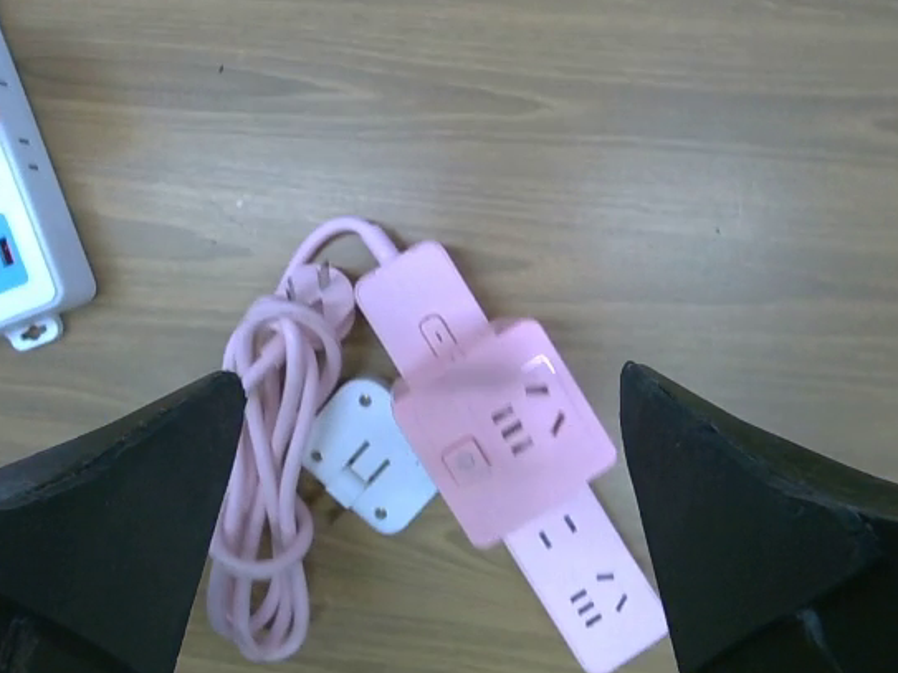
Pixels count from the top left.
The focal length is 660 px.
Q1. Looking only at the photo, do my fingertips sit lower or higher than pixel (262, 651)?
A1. higher

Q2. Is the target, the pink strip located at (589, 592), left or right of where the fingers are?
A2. right

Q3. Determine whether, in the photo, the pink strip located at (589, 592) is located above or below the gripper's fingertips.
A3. below

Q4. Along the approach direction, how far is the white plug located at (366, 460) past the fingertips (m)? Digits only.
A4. 0.056

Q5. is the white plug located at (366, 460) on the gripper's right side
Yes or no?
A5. no

